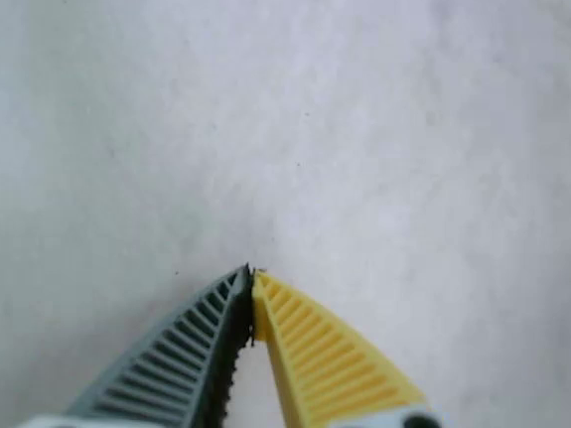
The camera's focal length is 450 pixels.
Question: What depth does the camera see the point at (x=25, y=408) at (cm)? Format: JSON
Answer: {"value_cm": 14.3}

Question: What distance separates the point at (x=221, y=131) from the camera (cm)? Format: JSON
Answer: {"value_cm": 15.3}

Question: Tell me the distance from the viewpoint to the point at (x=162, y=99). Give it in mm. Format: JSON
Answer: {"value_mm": 155}

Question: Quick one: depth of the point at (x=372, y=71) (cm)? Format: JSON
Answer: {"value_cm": 15.3}

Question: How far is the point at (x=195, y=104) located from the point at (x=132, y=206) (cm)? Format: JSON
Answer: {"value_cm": 4.1}

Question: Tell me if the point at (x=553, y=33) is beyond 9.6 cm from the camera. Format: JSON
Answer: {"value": true}

